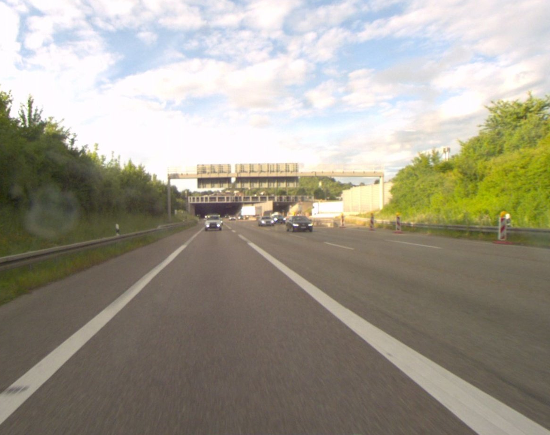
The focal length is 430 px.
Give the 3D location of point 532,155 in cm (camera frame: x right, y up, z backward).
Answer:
(1716, 417, -3232)

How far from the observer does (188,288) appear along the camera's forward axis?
31.8 feet

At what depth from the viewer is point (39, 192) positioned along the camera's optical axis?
20.2 m

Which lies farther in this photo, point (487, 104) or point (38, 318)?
point (487, 104)

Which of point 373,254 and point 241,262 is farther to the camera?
point 373,254

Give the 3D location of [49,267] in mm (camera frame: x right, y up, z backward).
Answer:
(-7308, -1599, -12758)

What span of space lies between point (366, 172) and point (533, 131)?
71.9 feet

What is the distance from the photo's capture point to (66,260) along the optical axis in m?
12.7

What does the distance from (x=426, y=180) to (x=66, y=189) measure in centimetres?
3625

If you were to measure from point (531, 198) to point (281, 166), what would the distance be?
37951 mm

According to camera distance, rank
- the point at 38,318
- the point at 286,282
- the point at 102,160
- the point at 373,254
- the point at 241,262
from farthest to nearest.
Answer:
the point at 102,160 → the point at 373,254 → the point at 241,262 → the point at 286,282 → the point at 38,318

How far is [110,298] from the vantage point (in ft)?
28.1

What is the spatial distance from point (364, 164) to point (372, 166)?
5.14 ft

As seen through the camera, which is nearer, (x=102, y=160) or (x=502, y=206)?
(x=502, y=206)

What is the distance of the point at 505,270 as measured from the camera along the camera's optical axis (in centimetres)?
1228

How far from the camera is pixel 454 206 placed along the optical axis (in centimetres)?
3823

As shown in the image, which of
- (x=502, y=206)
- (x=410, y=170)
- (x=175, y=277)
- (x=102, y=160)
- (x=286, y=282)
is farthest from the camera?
(x=410, y=170)

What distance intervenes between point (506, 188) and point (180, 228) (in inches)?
1245

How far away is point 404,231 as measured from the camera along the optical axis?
33031mm

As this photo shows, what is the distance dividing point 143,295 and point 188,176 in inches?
2109

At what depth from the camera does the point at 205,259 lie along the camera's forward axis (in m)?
16.0

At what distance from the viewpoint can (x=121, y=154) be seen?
50.3 meters

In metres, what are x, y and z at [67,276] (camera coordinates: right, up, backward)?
(-5.99, -1.69, -11.45)
